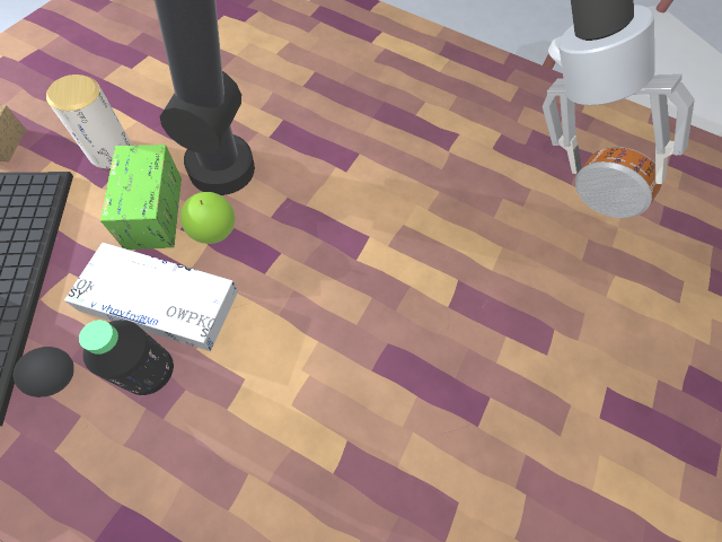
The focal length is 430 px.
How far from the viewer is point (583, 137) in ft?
2.526

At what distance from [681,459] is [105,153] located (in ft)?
2.867

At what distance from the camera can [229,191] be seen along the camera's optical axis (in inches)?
25.67

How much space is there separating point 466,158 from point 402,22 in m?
0.363

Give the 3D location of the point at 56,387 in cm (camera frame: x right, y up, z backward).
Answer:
(-34.3, -13.2, -48.9)

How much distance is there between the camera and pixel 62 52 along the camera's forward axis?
30.41 inches

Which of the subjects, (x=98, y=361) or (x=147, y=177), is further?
(x=147, y=177)

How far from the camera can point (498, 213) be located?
681 millimetres

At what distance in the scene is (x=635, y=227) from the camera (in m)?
0.688

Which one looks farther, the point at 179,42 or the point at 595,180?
the point at 595,180

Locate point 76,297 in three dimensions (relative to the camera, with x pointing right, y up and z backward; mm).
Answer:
(-350, -33, -533)

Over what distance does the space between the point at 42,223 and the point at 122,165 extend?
0.143 metres

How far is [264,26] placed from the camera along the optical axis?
2.766 feet

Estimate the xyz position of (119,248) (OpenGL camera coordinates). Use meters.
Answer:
(-0.316, 0.029, -0.567)

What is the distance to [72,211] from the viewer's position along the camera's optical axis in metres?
0.629

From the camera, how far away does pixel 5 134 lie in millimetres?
647

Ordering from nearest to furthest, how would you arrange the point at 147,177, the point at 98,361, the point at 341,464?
the point at 98,361 < the point at 341,464 < the point at 147,177

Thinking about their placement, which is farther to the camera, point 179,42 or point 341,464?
point 341,464

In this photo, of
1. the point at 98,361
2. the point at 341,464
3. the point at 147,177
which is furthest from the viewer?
the point at 147,177

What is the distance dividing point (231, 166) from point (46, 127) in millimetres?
325

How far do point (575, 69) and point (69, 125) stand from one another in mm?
621

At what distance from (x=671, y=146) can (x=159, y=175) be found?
596 mm

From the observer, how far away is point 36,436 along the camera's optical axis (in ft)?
1.623
